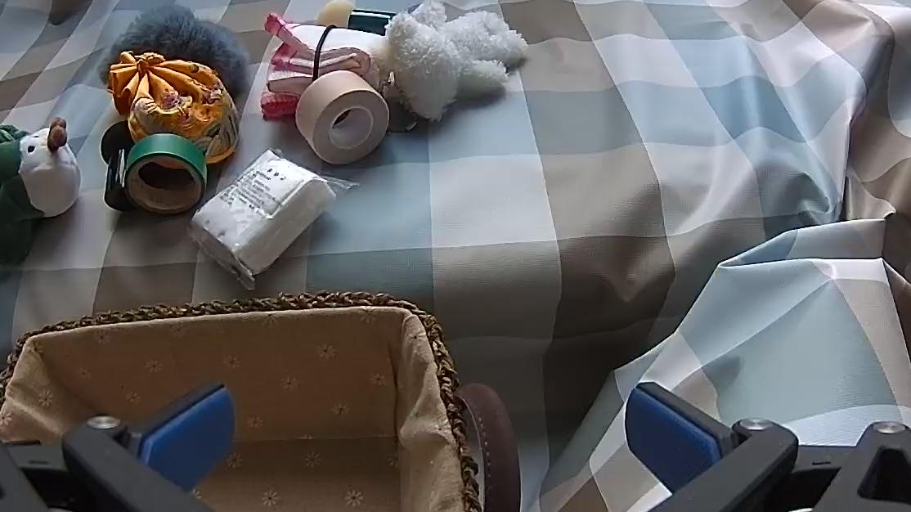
Input: Which direction, right or left as seen in the image, should the white packet at 275,199 be nudged to get it farther from the white fluffy plush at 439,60?
Options: left | right
Output: left
Input: Would the green plush toy be on the right or left hand side of a person facing the camera head-on?
Options: left | right
Output: right
Input: If your eyes travel up the frame, which of the beige tape roll at 338,111 or the white packet at 275,199 is the final one they meet?
Options: the white packet | the beige tape roll
Output: the beige tape roll
Input: In the camera image, is it false that the beige tape roll at 338,111 isn't on the green tape roll at 166,167's right?
Options: no | yes
Output: yes
Input: If the picture were reflected across its vertical centre line, is the green plush toy then to the right or left of the white packet at 275,199?
Options: right | left
Output: right
